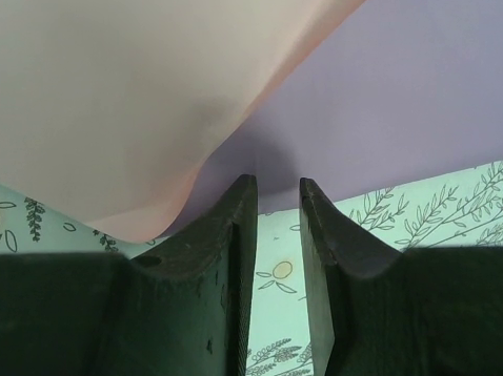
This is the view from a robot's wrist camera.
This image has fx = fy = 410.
the lilac paper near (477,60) side relative to gripper (left/right) - right
